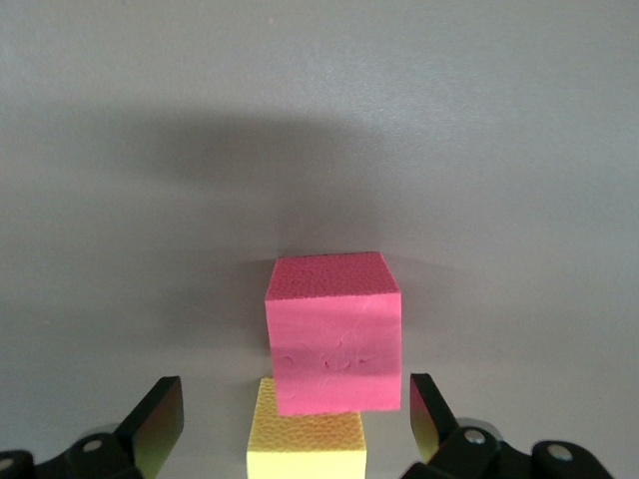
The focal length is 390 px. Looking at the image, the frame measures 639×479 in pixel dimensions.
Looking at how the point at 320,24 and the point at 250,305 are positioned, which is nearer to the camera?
the point at 320,24

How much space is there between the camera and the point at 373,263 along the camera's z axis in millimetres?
204

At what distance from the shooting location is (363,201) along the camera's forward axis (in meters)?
0.214

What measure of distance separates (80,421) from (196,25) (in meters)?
0.252

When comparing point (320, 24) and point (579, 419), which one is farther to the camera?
point (579, 419)

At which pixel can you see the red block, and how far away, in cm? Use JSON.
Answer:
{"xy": [332, 330], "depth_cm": 17.1}

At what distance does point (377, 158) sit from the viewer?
207 mm

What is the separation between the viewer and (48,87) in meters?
0.193

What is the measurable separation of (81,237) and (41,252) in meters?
0.026

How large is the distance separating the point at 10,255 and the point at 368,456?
0.256 meters

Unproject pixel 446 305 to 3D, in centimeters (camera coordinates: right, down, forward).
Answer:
(7.5, 3.9, 23.3)

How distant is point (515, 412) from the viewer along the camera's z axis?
0.256 m

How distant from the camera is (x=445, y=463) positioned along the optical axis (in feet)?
0.304

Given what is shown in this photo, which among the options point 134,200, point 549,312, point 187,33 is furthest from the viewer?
point 549,312

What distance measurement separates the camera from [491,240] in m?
0.222

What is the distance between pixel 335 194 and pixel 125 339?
0.511 feet

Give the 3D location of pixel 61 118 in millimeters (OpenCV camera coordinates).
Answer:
(-135, -63, 197)

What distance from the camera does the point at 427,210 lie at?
0.216 m
